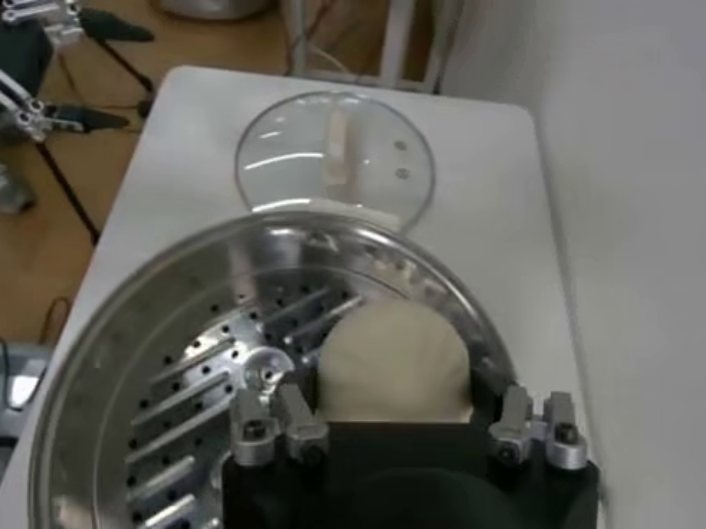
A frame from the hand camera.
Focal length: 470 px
Depth to the spot at (314, 118), please.
Answer:
71.7 cm.
Find the depth of the spot at (140, 295).
Answer:
33.8 cm.
Is the spot at (275, 130) set back farther from the camera than the spot at (38, 239)?
Answer:
No.
How far is the spot at (269, 256) from me, looking through this camera?
Answer:
40.3 cm.
Could you estimate how far the spot at (468, 447) is from the camera?
Answer:
15.0 cm.
I want to know how far the spot at (473, 209) is from the camera.
Answer:
66.2 cm.
If you stretched a string from the spot at (468, 447) straight to the spot at (473, 209), how long would it be?
Answer:
54.7 cm.
